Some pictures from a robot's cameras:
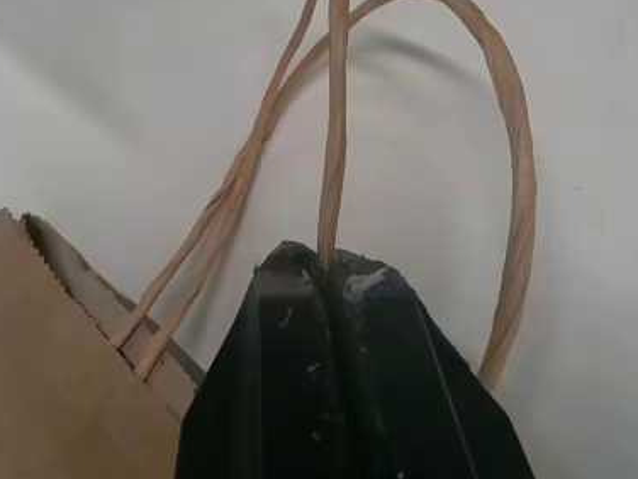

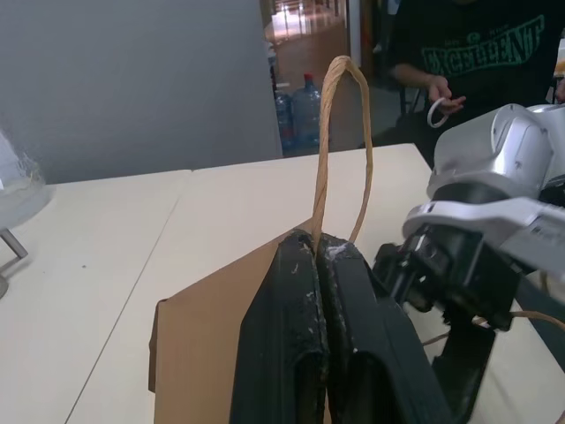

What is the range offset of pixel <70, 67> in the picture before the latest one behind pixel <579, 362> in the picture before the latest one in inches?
Pixel <70, 67> in the picture before the latest one is 2.4 inches farther back.
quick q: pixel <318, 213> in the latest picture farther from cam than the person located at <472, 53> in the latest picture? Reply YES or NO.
NO
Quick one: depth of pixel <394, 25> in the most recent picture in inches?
That's 40.5 inches.
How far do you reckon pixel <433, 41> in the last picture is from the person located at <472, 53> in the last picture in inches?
Roughly 4.4 inches.
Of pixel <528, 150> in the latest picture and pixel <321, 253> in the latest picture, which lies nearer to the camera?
Pixel <321, 253> in the latest picture is in front.
